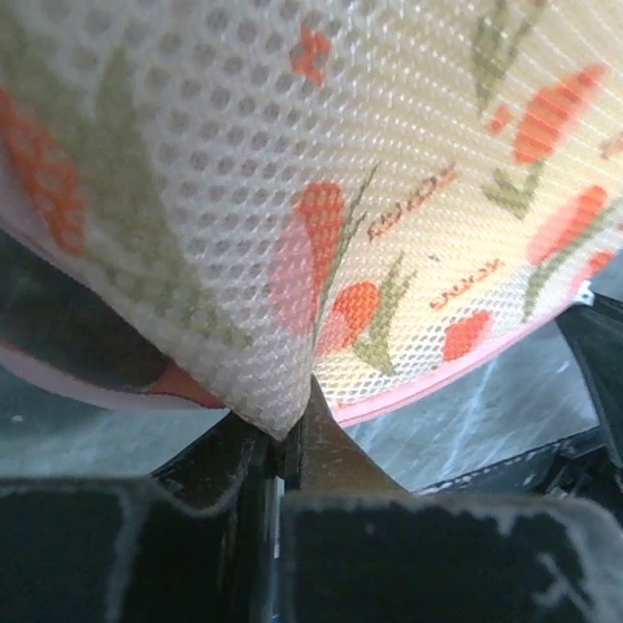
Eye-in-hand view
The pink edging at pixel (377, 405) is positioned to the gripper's right.
